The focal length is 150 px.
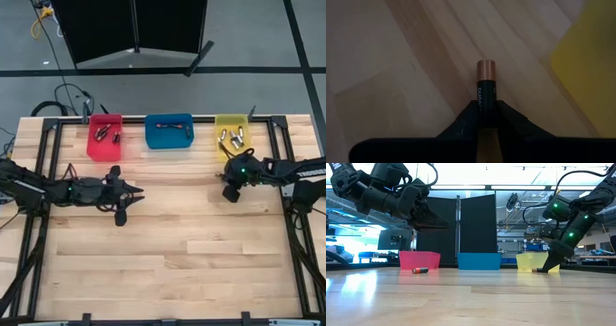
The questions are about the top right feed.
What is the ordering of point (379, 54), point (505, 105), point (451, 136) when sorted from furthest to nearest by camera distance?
point (379, 54), point (505, 105), point (451, 136)

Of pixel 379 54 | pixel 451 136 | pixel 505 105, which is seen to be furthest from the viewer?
pixel 379 54

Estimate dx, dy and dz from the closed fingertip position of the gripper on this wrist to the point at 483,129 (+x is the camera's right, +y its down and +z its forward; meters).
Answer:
(-0.003, 0.014, -0.008)

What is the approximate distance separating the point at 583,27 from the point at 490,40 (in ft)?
0.246

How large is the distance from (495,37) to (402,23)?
8.0 cm

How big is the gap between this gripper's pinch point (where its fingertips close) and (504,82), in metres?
0.023

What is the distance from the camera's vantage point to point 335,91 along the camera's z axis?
0.107 meters

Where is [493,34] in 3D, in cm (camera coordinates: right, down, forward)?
(1.8, -4.0, 12.3)

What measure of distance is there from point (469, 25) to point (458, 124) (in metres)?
0.089

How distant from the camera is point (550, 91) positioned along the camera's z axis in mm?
110

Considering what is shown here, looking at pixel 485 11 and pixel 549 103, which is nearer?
pixel 549 103

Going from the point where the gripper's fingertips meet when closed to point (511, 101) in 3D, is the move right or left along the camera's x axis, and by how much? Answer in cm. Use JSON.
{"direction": "right", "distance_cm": 1.8}

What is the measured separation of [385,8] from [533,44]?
0.132m

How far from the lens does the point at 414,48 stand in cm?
11.8

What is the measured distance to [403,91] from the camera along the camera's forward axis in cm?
10.8

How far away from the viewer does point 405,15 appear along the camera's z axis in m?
0.127

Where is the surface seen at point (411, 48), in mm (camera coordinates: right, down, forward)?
(-49, -27, 118)

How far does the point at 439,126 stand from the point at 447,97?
0.070 ft

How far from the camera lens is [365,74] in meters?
0.111

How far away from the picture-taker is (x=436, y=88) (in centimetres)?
10.9

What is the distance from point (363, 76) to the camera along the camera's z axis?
0.363ft

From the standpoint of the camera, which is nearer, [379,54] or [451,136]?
[451,136]

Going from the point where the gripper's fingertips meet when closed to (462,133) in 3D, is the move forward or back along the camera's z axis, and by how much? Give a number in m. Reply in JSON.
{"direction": "back", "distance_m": 0.049}

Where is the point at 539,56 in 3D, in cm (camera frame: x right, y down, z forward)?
(5.4, -2.0, 11.8)

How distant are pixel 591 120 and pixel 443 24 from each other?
136 millimetres

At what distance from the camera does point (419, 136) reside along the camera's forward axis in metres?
0.100

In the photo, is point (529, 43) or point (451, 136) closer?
point (451, 136)
